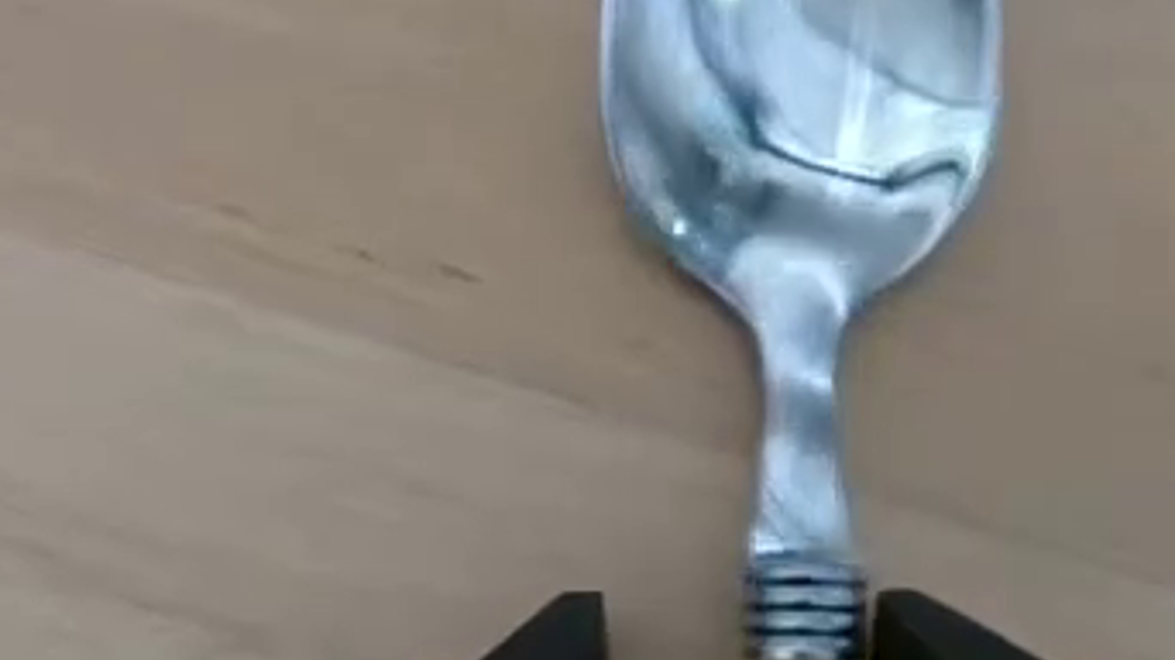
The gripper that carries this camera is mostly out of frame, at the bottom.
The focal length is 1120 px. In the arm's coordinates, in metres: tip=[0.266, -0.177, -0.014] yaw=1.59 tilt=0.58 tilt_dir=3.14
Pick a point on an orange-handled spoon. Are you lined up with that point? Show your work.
Orange-handled spoon: at (798, 338)
Spot straight below the gripper: (730, 634)
Offset right in the image ≈ 0.007 m
Offset up in the image ≈ 0.028 m
Image right, in the arm's axes = (cos(yaw), sin(yaw)) = (cos(1.59), sin(1.59)) = (-0.019, 1.000)
Image up, in the arm's axes = (-sin(yaw), cos(yaw)) = (-1.000, -0.019)
Move = offset right × image right + offset up × image up = 0.007 × (-0.019, 1.000) + 0.028 × (-1.000, -0.019) = (-0.028, 0.006) m
Goal = tip + move = (0.266, -0.177) + (-0.028, 0.006) = (0.238, -0.171) m
Distance to move = √((-0.028)² + 0.006²) = 0.029 m
Lined up (within 0.02 m)? 0.029 ≥ 0.02, so no
